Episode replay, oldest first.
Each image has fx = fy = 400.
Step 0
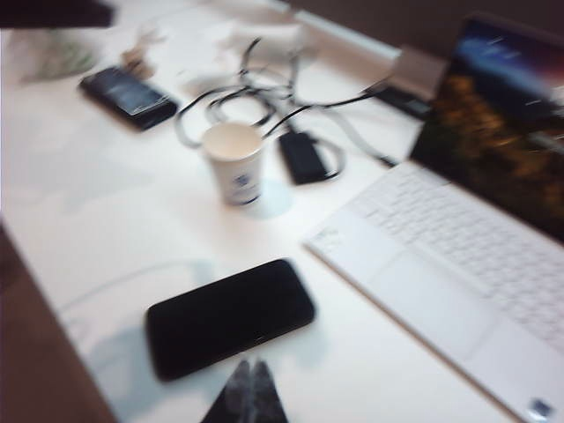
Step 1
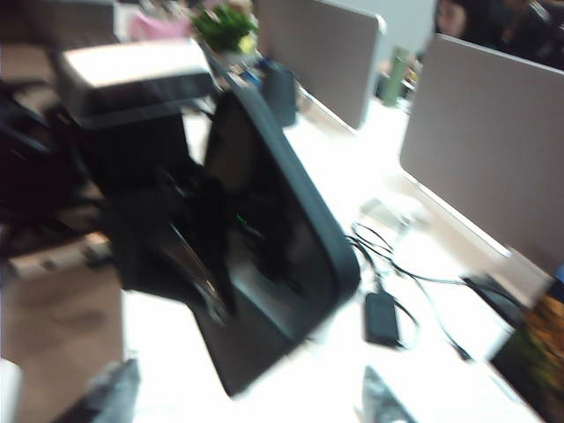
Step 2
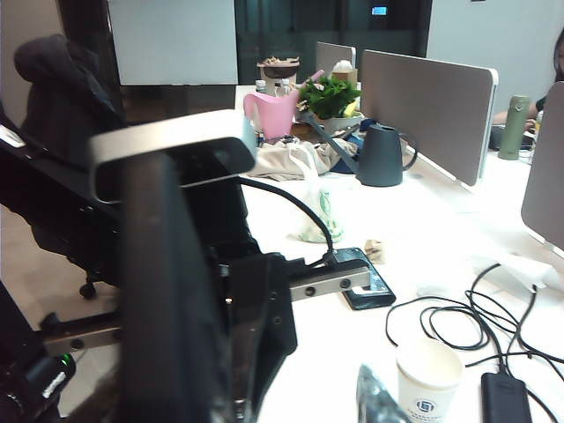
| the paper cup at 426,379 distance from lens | 0.438 m |
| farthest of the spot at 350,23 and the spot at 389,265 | the spot at 350,23 |
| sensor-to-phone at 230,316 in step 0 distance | 0.398 m |
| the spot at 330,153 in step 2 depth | 1.338 m |
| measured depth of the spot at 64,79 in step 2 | 1.316 m |
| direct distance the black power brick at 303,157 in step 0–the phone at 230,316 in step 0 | 0.246 m |
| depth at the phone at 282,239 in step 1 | 0.125 m |
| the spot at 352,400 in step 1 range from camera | 0.493 m |
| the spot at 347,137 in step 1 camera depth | 1.267 m |
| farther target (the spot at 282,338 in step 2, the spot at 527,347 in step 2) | the spot at 527,347 in step 2 |
